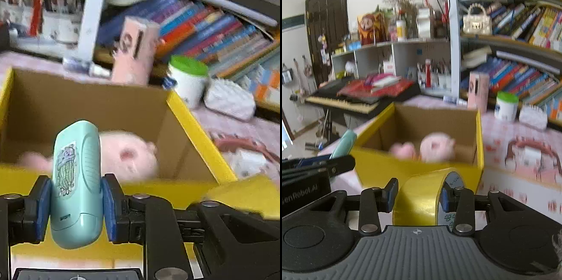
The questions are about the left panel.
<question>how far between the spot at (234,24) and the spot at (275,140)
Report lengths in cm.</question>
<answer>32.9 cm</answer>
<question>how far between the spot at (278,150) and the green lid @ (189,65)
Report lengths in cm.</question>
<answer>28.9 cm</answer>
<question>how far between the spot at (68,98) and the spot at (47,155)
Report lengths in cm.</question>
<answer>9.0 cm</answer>
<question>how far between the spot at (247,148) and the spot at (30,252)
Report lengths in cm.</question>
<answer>50.3 cm</answer>
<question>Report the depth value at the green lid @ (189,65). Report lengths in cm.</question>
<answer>72.8 cm</answer>
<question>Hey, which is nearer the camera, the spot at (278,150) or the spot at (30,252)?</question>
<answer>The spot at (30,252)</answer>
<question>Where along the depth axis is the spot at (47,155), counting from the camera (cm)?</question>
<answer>45.5 cm</answer>
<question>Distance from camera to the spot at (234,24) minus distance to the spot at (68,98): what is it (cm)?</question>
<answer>37.0 cm</answer>
